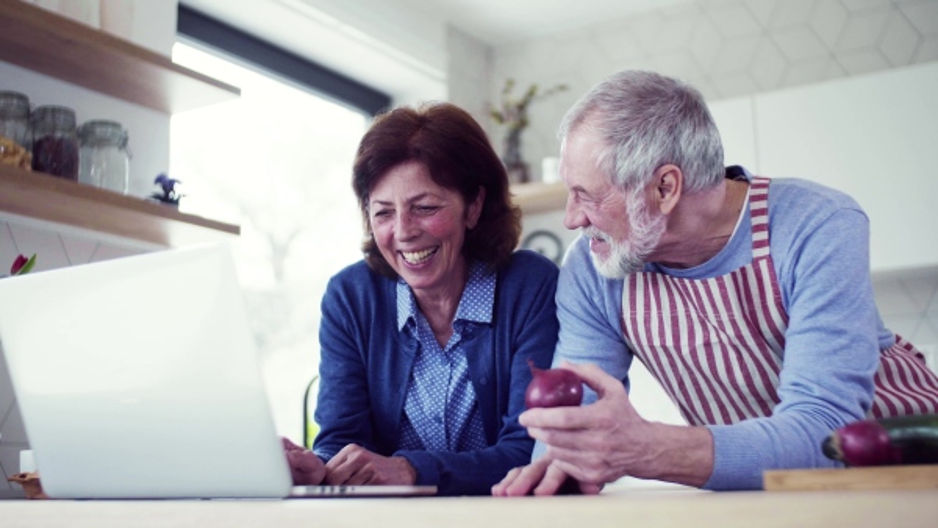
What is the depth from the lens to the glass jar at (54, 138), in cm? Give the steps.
Edge pixels: (54, 104), (54, 176)
Physical size across the view ≈ 16.2 cm
Apparent size = 176 - 104 = 72 px
Focal length ≈ 1000 px
Distance = focal length * physical size / apparent size = 1000 * 16.2 / 72 = 225.0 cm
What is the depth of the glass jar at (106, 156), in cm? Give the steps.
Edge pixels: (103, 119), (103, 189)
Physical size across the view ≈ 16.4 cm
Apparent size = 189 - 119 = 70 px
Distance = focal length * physical size / apparent size = 1000 * 16.4 / 70 = 234.3 cm
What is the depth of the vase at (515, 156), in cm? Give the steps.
Edge pixels: (511, 127), (519, 184)
Physical size across the view ≈ 24.8 cm
Apparent size = sqrt((519 - 511)^2 + (184 - 127)^2) = 58 px
Distance = focal length * physical size / apparent size = 1000 * 24.8 / 58 = 427.6 cm
